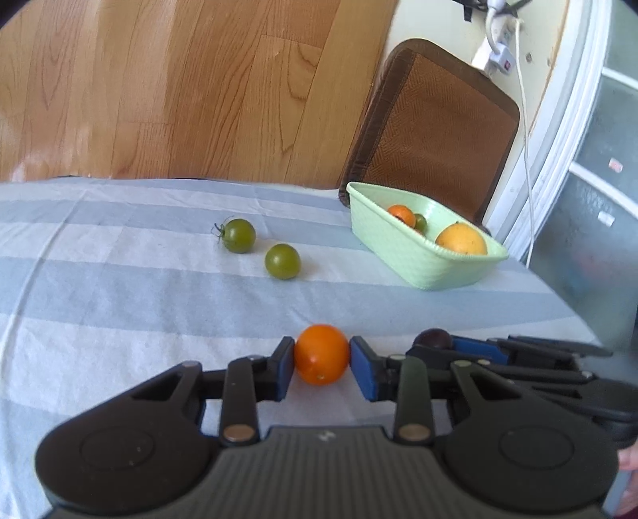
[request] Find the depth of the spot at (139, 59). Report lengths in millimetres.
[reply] 250mm
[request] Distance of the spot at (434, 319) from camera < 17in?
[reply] yes
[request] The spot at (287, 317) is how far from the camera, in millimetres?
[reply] 198mm
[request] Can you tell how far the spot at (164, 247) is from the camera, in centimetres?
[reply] 21.7cm
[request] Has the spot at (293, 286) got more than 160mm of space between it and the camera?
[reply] yes
